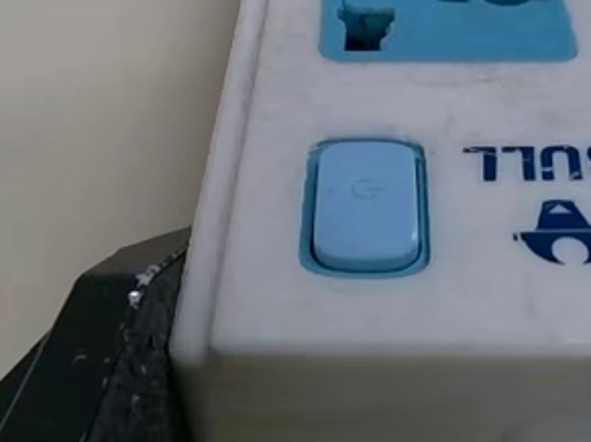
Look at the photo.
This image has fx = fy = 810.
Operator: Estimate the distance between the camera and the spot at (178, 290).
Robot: 83mm
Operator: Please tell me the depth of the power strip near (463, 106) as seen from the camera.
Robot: 95mm
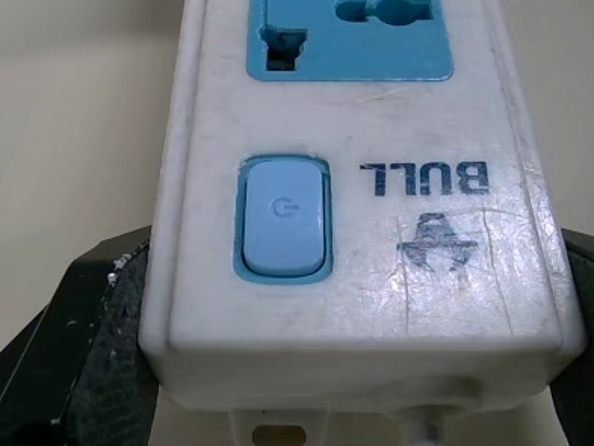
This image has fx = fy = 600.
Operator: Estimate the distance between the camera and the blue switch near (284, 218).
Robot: 79mm
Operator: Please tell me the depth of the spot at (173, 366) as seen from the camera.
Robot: 76mm
